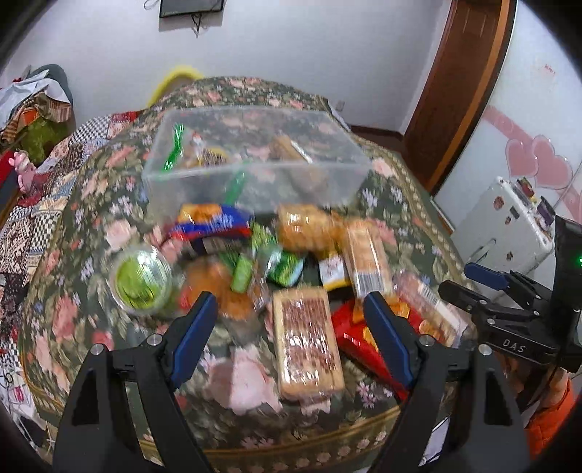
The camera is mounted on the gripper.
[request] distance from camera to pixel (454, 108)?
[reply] 1.332 metres
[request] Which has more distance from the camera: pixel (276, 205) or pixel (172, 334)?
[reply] pixel (276, 205)
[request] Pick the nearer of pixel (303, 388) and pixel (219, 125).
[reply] pixel (303, 388)
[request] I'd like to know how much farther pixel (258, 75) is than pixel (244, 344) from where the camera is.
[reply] 1.129 metres
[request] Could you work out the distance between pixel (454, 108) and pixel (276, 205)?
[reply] 2.101 metres
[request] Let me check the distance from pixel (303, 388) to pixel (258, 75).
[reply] 1.725 metres
